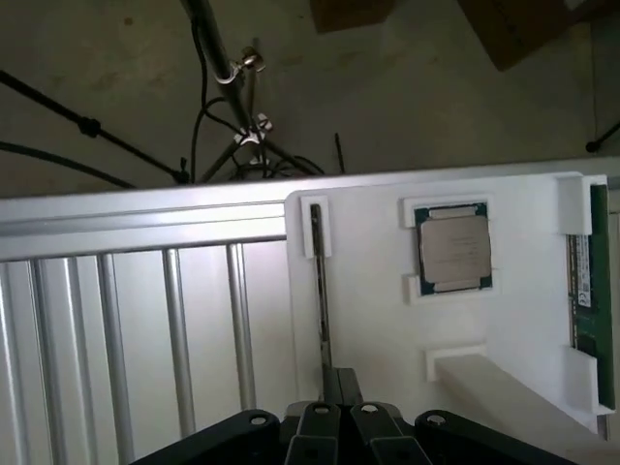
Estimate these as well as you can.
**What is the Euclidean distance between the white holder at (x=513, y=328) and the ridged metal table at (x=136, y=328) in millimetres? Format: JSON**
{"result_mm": 240}

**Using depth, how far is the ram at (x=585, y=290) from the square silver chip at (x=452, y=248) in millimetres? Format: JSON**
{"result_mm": 89}

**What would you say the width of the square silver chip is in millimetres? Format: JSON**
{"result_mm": 44}

